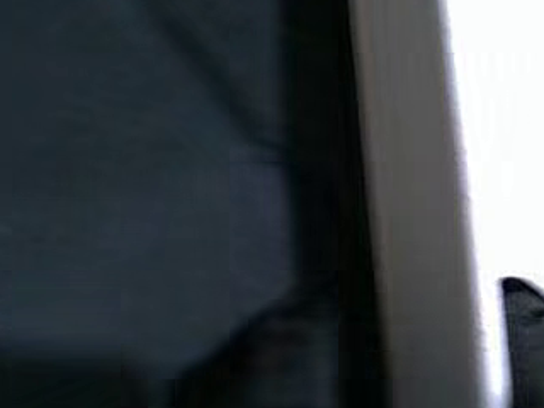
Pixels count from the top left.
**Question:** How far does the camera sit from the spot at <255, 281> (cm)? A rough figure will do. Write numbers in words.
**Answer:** ten centimetres

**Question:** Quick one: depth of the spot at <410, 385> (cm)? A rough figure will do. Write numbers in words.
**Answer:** eight centimetres

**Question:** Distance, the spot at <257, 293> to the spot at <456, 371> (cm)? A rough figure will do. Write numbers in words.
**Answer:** four centimetres

